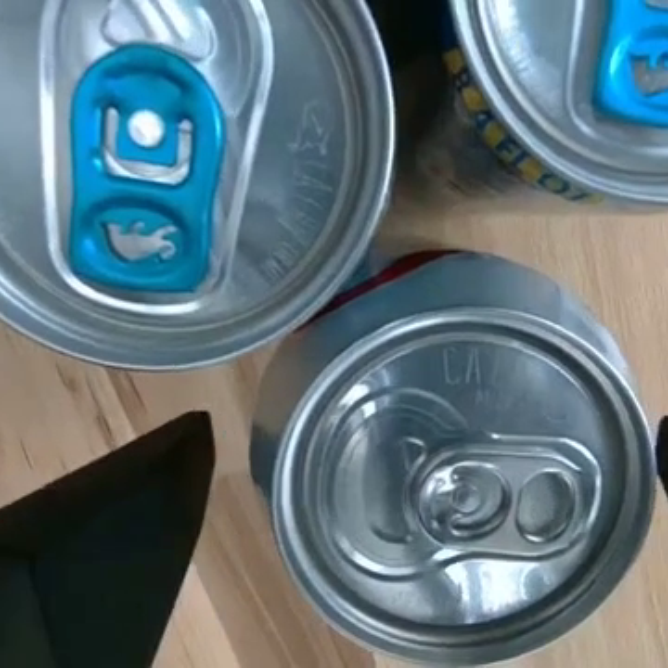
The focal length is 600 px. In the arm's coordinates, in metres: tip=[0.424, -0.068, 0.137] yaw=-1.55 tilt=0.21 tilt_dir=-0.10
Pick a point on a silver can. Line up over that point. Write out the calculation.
Silver can: at (453, 451)
Where the gripper would land: (451, 435)
Gap right in the picture ≈ -0.003 m
Gap up in the picture ≈ 0.006 m, ignoring height (the point only appears below the landing spot because of the viewpoint)
Picture right, in the arm's axes = (cos(yaw), sin(yaw)) = (cos(-1.55), sin(-1.55)) = (0.021, -1.000)
Picture up, in the arm's axes = (-sin(yaw), cos(yaw)) = (1.000, 0.021)
Move = gap right × picture right + gap up × picture up = -0.003 × (0.021, -1.000) + 0.006 × (1.000, 0.021) = (0.006, 0.003) m
New position = tip + move = (0.424, -0.068) + (0.006, 0.003) = (0.430, -0.065) m
Distance to move = √(0.006² + 0.003²) = 0.007 m
Lined up to begin with (within 0.02 m)? 0.007 < 0.02, so yes
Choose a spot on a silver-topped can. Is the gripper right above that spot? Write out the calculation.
Silver-topped can: at (648, 102)
Where the gripper would land: (451, 435)
Gap right in the picture ≈ 0.016 m
Gap up in the picture ≈ 0.050 m
Picture right, in the arm's axes = (cos(yaw), sin(yaw)) = (cos(-1.55), sin(-1.55)) = (0.021, -1.000)
Picture up, in the arm's axes = (-sin(yaw), cos(yaw)) = (1.000, 0.021)
Move = gap right × picture right + gap up × picture up = 0.016 × (0.021, -1.000) + 0.050 × (1.000, 0.021) = (0.050, -0.015) m
New position = tip + move = (0.424, -0.068) + (0.050, -0.015) = (0.474, -0.083) m
Distance to move = √(0.050² + (-0.015)²) = 0.052 m
Lined up (within 0.02 m)? 0.052 ≥ 0.02, so no
